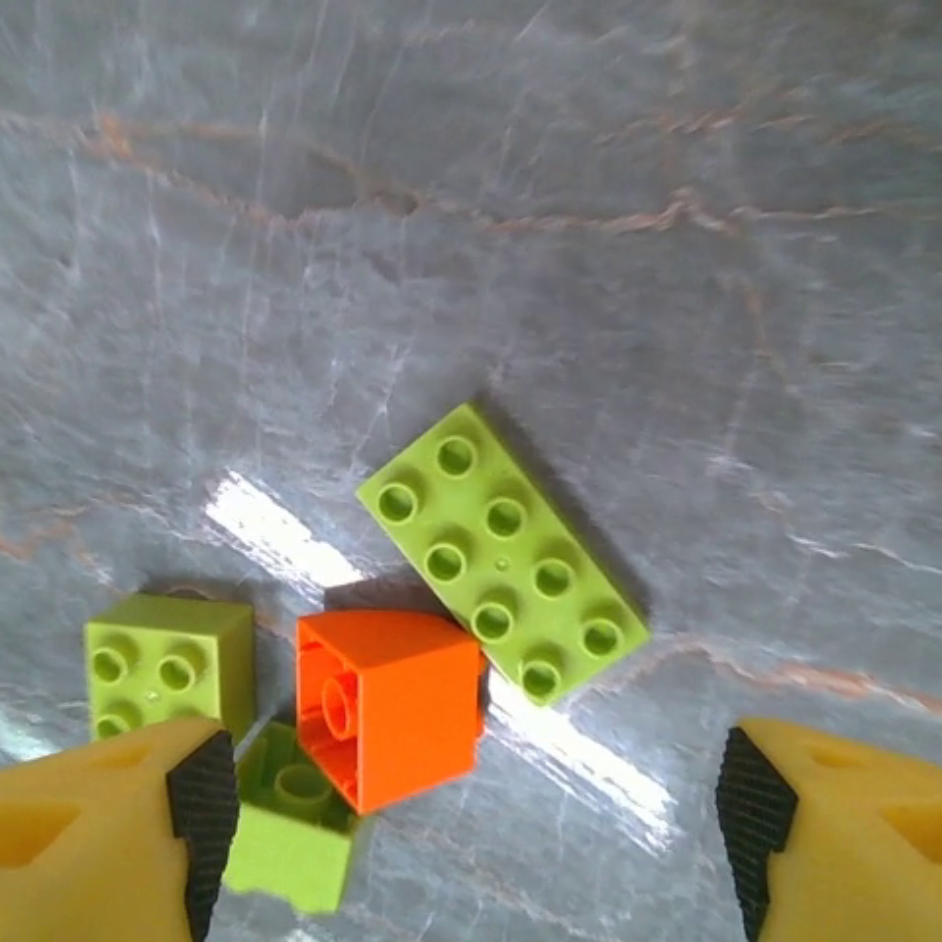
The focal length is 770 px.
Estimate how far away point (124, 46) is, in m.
0.163
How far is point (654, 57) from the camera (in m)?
0.149
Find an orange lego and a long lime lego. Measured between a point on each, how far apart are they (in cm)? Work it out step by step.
Orange lego: pixel (389, 709), depth ~ 15.3 cm
Long lime lego: pixel (503, 552), depth ~ 16.2 cm
Difference across the image ~ 3.8 cm
Depth difference = 16.2 - 15.3 = 0.9 cm
Total distance = sqrt(difference across the image**2 + depth difference**2) = sqrt(3.8**2 + 0.9**2) = 3.9 cm
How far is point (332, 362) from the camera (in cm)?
17.0
